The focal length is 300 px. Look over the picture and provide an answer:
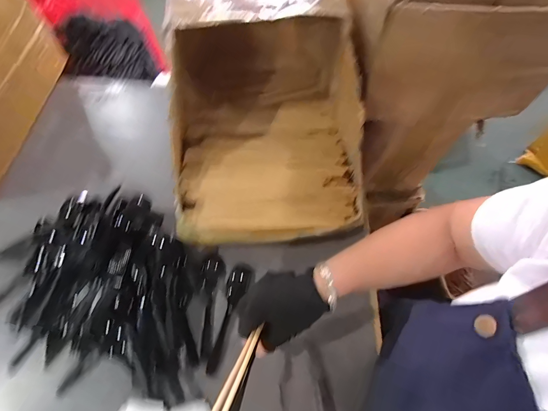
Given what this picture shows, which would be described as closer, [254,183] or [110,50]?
[254,183]

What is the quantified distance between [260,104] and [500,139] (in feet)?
4.260

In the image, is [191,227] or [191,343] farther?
[191,227]

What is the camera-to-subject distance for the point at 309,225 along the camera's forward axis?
1.588 ft

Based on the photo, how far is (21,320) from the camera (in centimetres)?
41.2

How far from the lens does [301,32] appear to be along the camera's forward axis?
26.03 inches

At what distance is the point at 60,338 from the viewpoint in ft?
1.347

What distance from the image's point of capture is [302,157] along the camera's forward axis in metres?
0.536

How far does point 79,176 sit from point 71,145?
0.069 meters

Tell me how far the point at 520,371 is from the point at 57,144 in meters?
0.804

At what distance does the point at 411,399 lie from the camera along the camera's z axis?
0.920ft

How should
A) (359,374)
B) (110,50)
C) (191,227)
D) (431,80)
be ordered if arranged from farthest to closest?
(110,50), (431,80), (191,227), (359,374)

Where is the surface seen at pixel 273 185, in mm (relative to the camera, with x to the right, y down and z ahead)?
(-2, -34, 507)

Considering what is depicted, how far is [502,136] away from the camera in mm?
1359

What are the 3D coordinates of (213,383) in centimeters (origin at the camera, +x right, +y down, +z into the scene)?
(-8.3, 24.2, 40.9)

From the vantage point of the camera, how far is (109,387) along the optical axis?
1.299 ft

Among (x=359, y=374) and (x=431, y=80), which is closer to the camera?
(x=359, y=374)

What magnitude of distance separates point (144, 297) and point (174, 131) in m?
0.256

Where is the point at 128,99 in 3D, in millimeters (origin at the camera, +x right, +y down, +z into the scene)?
(-327, -238, 676)

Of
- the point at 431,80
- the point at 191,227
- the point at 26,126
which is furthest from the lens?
the point at 26,126

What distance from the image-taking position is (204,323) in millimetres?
439

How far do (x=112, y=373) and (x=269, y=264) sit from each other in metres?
0.261

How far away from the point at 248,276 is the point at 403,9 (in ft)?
1.481
